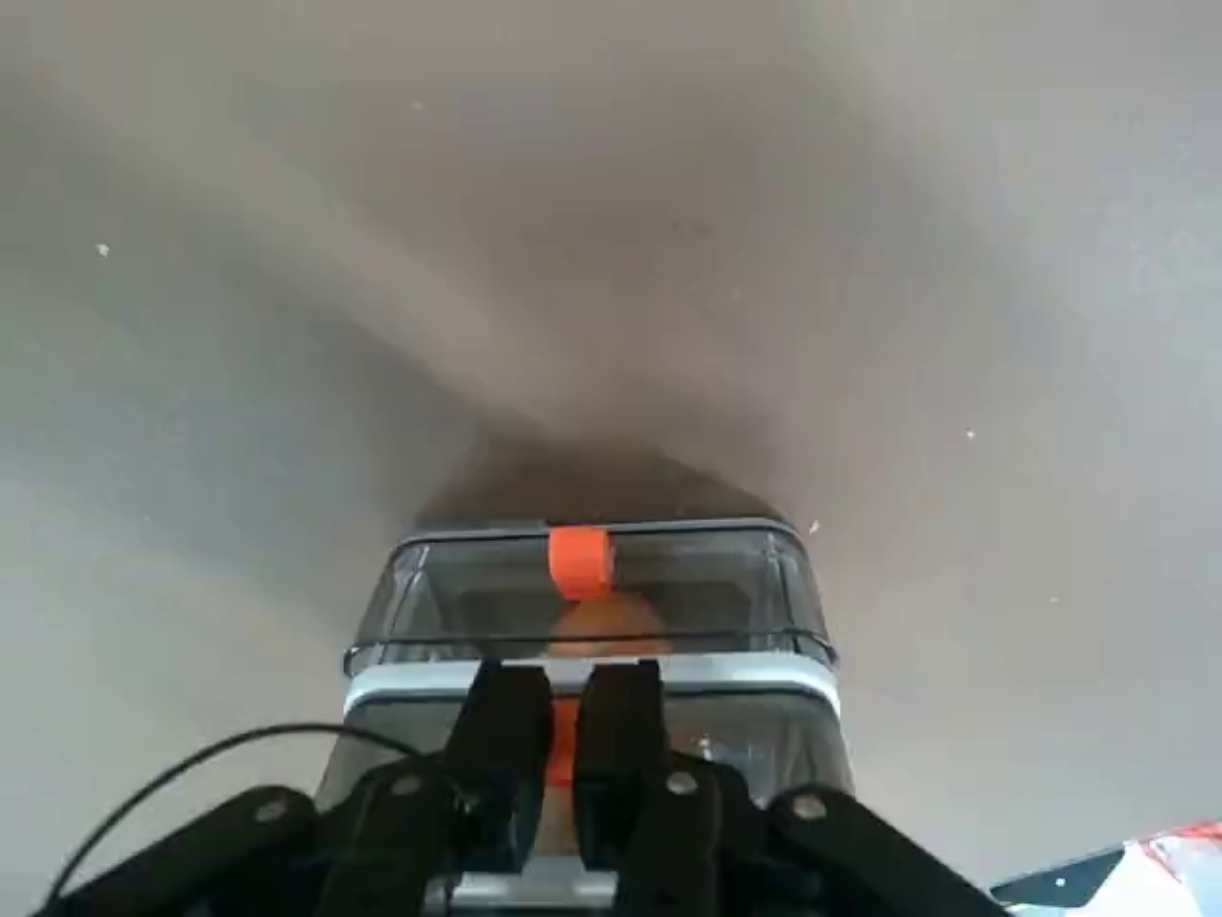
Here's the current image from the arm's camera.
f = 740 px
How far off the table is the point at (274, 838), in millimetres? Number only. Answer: 126
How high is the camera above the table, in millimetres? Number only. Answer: 166
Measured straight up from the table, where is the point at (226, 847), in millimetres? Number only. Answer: 128
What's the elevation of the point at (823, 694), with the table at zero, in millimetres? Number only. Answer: 57
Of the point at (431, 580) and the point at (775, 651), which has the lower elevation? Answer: point at (431, 580)
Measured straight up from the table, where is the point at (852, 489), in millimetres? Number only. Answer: 0
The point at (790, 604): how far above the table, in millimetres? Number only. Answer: 34
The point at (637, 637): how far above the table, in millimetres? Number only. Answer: 45
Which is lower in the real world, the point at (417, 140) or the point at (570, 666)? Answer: point at (417, 140)
